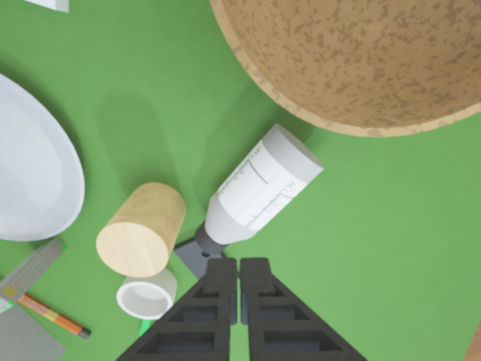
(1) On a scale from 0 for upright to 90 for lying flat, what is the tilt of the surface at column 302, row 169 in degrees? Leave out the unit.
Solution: 80
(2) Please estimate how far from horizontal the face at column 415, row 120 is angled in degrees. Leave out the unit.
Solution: 88
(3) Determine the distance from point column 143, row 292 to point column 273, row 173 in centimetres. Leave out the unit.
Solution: 22.0
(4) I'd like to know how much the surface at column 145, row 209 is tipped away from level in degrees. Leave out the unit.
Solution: 90
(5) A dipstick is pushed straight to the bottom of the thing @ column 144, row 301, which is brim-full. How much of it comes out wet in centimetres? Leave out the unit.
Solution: 2.0
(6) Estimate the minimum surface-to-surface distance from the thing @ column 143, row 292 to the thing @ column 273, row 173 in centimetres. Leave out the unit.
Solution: 7.9
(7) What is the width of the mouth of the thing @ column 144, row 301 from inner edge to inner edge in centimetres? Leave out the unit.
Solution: 4.9
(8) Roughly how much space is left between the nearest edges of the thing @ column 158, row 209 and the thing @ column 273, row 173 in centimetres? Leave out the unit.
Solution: 1.4
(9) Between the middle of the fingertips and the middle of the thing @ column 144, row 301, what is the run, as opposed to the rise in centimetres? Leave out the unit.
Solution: 18.5
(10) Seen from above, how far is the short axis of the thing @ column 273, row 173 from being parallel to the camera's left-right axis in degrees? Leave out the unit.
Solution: 36
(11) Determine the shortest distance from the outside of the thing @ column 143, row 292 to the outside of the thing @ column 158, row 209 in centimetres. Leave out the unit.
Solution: 4.8
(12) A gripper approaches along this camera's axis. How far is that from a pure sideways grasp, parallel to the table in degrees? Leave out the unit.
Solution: 63
